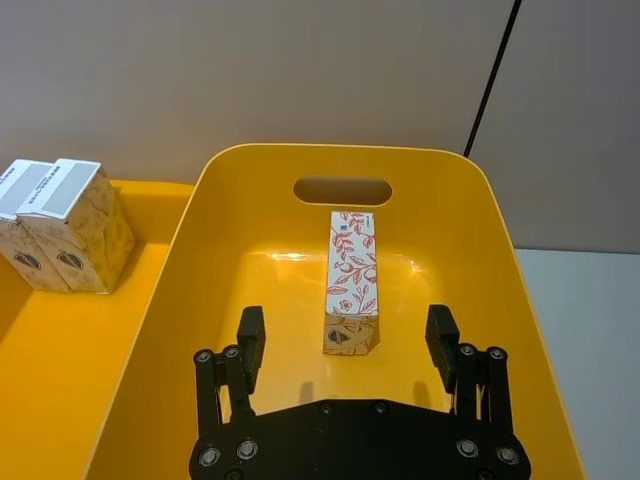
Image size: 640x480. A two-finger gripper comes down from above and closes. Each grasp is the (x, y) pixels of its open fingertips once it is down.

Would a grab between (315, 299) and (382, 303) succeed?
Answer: Yes

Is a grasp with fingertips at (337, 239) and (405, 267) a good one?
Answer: No

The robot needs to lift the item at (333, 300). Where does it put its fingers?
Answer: [[312, 278], [385, 282]]

